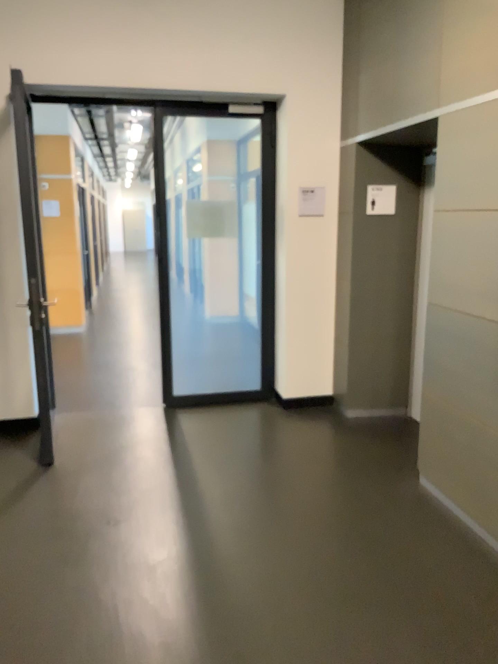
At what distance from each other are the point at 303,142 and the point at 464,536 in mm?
2911

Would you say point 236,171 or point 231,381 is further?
point 231,381

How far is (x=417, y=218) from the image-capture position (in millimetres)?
4188

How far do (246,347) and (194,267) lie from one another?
0.82 meters

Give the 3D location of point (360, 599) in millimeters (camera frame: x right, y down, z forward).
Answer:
(471, 1149, 2346)

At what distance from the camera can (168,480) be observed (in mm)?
3395

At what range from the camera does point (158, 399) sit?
491 centimetres

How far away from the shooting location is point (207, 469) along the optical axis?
3.54 m

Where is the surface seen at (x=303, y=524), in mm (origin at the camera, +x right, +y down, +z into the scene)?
(288, 1032, 2904)

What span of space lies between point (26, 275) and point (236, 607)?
275cm

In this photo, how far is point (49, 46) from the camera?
378 cm

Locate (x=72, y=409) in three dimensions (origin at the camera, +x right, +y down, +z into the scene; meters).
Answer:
(-1.42, 0.69, 4.55)

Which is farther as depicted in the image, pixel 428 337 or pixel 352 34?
pixel 352 34

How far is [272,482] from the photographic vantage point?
336 centimetres

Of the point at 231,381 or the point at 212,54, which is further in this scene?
the point at 231,381

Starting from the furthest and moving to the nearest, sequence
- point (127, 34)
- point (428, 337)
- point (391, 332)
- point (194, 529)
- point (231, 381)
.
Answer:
1. point (231, 381)
2. point (391, 332)
3. point (127, 34)
4. point (428, 337)
5. point (194, 529)

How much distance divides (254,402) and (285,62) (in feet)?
8.89

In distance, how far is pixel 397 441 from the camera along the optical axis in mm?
3994

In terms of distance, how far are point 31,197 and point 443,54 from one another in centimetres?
281

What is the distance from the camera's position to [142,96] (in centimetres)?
402

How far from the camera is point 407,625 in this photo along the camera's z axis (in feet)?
7.21

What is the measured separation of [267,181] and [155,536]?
2.81 meters

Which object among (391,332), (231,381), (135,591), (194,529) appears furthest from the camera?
(231,381)
